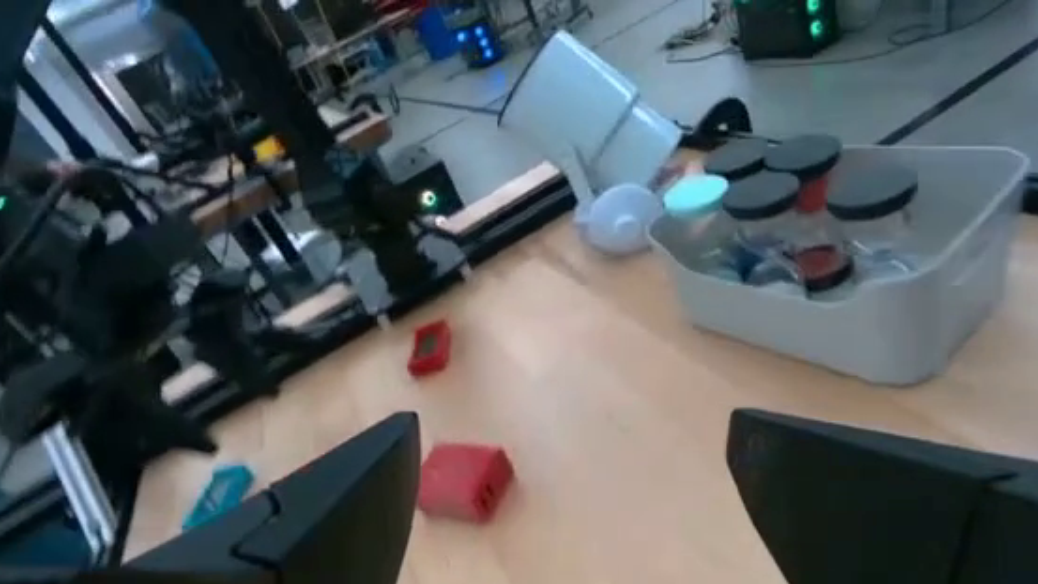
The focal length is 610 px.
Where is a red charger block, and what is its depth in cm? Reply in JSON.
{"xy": [466, 476], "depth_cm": 39.6}
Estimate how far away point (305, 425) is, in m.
0.58
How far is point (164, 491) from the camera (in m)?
0.59
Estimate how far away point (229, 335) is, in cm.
44.3
